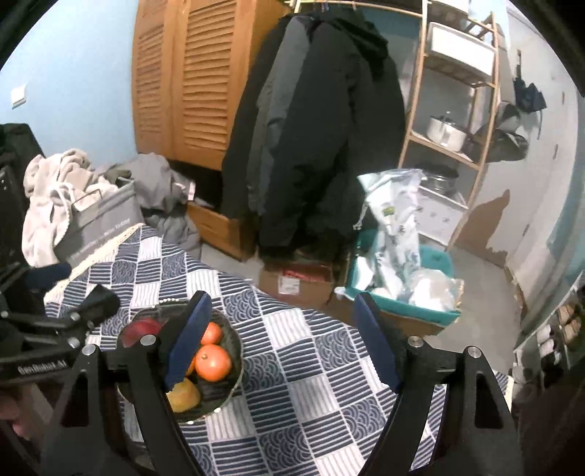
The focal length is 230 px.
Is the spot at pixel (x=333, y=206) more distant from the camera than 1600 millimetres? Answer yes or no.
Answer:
no
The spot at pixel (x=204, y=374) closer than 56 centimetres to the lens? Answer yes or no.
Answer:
yes
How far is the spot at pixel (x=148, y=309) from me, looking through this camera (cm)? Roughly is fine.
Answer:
40 centimetres or so.
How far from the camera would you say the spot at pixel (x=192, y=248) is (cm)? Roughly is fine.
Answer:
101 centimetres from the camera.
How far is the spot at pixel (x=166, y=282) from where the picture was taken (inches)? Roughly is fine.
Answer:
Estimated at 19 inches.
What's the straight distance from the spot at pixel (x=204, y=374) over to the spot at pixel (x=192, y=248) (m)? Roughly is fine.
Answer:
Best guess: 0.80 metres.
